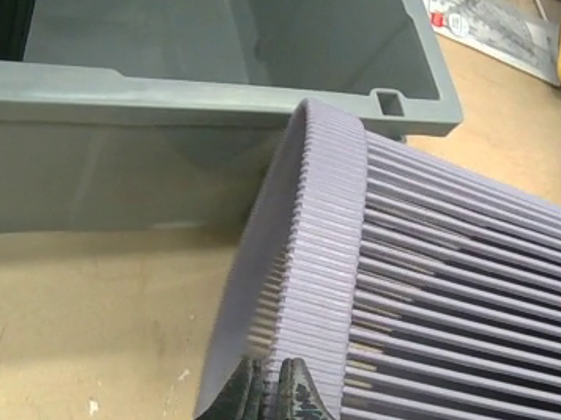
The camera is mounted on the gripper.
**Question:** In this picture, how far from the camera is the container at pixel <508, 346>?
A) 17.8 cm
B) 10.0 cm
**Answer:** A

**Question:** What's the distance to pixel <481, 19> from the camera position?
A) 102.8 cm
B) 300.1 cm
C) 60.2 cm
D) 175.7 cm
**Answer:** C

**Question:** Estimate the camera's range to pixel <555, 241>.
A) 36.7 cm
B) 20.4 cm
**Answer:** B

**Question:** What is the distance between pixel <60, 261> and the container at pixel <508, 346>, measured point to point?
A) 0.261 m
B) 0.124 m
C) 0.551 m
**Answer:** A

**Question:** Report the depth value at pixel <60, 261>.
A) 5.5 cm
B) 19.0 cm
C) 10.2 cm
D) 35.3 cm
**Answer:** D

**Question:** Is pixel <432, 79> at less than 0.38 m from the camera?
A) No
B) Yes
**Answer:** B

